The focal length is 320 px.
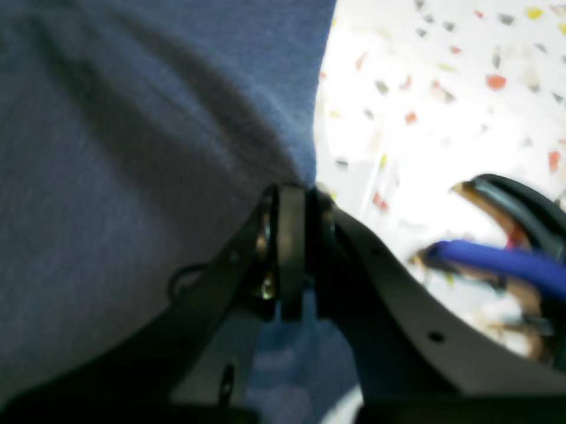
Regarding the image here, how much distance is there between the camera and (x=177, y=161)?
0.172 metres

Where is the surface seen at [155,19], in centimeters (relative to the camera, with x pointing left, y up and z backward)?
(6.6, 10.1, -17.2)

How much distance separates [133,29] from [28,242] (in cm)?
12.1

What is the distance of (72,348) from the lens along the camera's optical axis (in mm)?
162

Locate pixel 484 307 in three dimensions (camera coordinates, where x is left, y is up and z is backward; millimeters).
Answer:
(-120, -57, -185)

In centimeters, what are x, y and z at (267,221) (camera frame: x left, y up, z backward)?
(0.4, -0.3, -9.3)

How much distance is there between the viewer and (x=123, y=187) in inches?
6.74

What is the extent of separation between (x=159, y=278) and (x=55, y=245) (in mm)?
54

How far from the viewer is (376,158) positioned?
194 mm

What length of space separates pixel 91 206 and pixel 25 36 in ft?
0.325

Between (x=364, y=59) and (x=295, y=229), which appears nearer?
(x=295, y=229)

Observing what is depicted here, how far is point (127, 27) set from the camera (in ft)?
0.567

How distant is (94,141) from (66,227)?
0.151 ft

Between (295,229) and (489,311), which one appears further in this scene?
(489,311)

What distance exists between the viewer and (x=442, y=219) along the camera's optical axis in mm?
191

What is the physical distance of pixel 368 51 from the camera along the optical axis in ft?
0.663

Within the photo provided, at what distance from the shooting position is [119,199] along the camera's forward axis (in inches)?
6.72

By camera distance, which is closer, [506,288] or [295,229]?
[295,229]

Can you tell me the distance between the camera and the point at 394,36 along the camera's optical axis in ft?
0.667

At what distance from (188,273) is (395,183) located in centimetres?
12.8

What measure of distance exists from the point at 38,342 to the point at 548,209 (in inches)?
10.89
